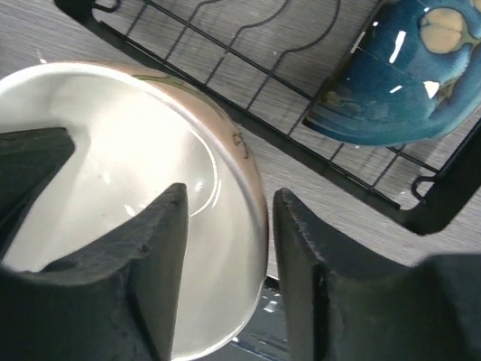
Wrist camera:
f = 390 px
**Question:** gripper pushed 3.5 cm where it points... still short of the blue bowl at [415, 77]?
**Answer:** Yes

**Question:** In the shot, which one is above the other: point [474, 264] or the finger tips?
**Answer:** The finger tips.

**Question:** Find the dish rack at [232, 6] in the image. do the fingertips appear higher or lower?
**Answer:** Lower.

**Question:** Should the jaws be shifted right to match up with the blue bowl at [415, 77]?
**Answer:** Yes

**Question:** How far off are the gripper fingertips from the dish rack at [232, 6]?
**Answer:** Approximately 0.195 m.

